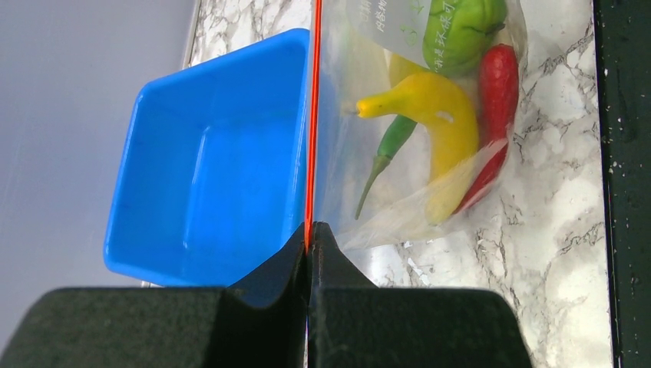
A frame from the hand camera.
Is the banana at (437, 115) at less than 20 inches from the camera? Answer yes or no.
Yes
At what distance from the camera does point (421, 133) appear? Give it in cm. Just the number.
21.5
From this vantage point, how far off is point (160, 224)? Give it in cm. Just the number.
57.8
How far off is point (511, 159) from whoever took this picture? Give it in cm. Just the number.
33.1
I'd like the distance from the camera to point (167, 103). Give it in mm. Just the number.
570
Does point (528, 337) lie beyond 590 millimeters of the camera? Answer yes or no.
No
